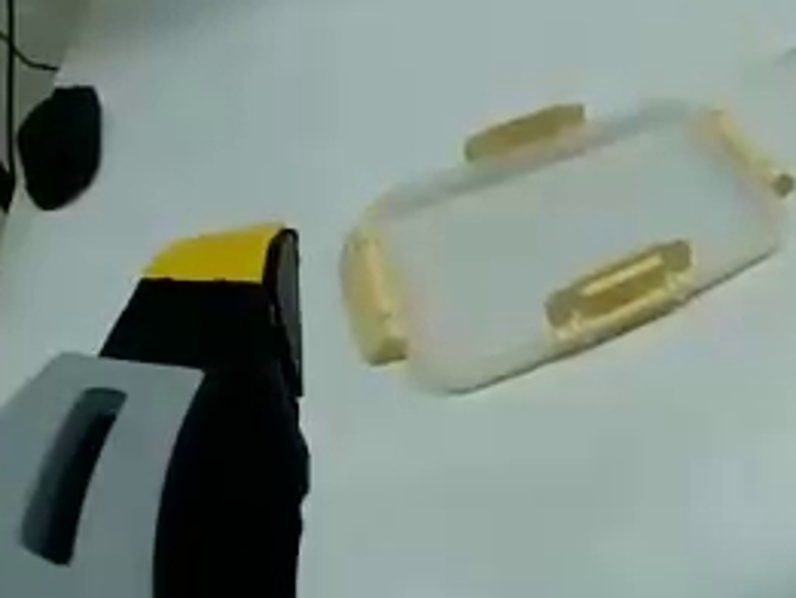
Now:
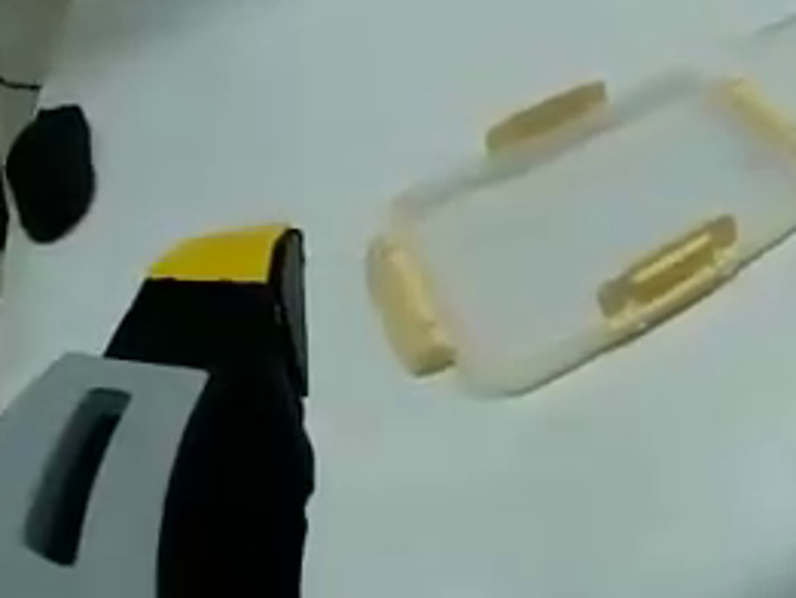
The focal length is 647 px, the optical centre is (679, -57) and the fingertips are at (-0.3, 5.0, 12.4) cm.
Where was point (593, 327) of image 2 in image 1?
[544, 335]
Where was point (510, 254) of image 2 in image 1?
[477, 260]
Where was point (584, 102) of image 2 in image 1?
[559, 122]
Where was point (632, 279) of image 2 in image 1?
[580, 292]
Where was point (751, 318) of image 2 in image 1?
[701, 342]
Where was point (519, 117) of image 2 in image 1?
[498, 130]
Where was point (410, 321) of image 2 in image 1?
[371, 313]
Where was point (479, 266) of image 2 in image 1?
[450, 269]
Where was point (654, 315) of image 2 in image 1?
[603, 330]
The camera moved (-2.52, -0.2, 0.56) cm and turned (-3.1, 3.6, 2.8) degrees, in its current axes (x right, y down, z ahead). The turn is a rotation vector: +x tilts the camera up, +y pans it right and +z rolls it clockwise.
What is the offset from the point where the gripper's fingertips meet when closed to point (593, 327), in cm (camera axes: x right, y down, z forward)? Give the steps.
In image 1: (544, 335)
Lens distortion: too large to triangulate
Depth ≈ 21.0 cm
Right of the camera ≈ -3.2 cm
Down from the camera ≈ 14.4 cm
Offset = (right, down, depth) − fingertips = (-3.2, 14.4, 21.0) − (-0.3, 5.0, 12.4) = (-2.9, 9.4, 8.6) cm
Between the fingers? no
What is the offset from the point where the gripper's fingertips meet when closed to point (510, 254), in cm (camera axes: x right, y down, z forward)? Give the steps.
In image 1: (477, 260)
Lens distortion: too large to triangulate
Depth ≈ 23.9 cm
Right of the camera ≈ -7.0 cm
Down from the camera ≈ 12.9 cm
Offset = (right, down, depth) − fingertips = (-7.0, 12.9, 23.9) − (-0.3, 5.0, 12.4) = (-6.7, 7.9, 11.5) cm
Between the fingers? no
